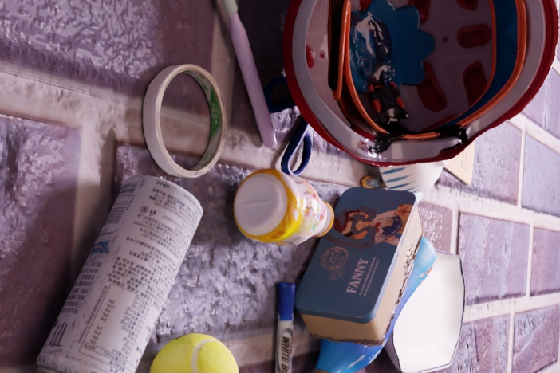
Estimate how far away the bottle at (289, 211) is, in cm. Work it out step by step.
Opposite edges: (232, 209), (333, 209)
Real size: about 8.8 cm
Apparent size = 333 - 232 = 101 px
Focal length: about 730 px
Depth = focal length * real size / apparent size = 730 * 8.8 / 101 = 63.6 cm
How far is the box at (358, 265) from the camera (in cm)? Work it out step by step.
Opposite edges: (388, 190), (330, 340)
Real size: about 16.4 cm
Apparent size = sqrt((388 - 330)^2 + (340 - 190)^2) = 161 px
Depth = focal length * real size / apparent size = 730 * 16.4 / 161 = 74.4 cm
